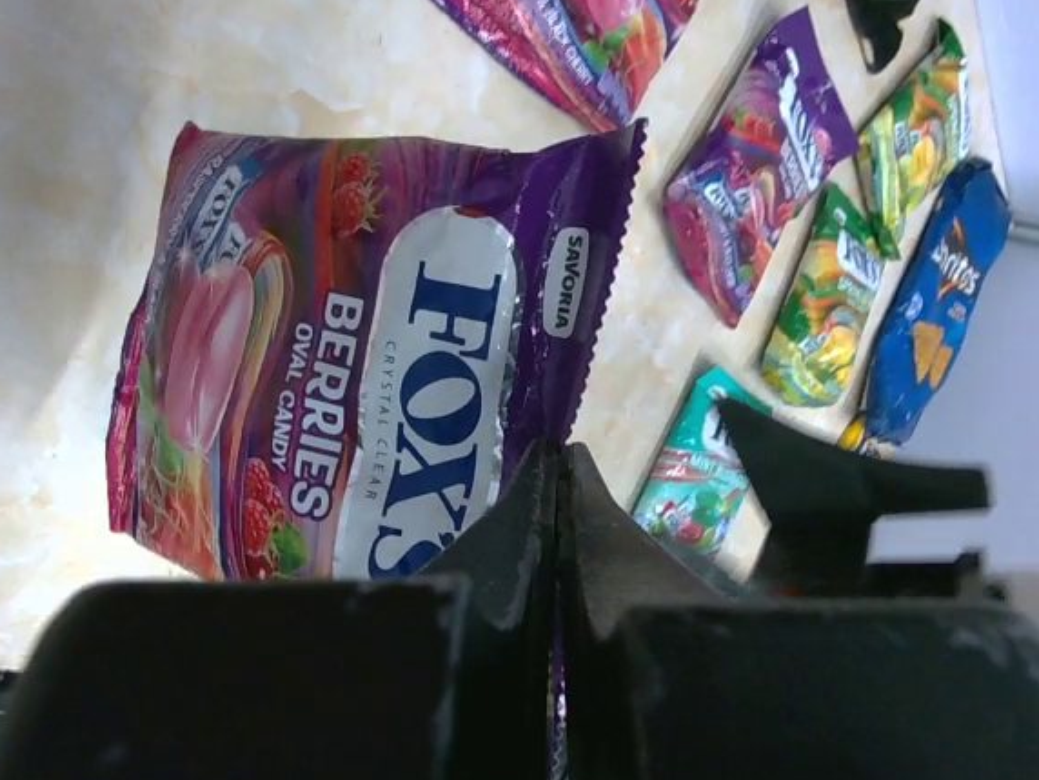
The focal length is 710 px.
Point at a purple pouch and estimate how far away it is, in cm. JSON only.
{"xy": [783, 131], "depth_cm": 43.6}
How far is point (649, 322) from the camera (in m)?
0.462
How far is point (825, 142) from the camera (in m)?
0.499
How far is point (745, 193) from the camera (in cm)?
43.0
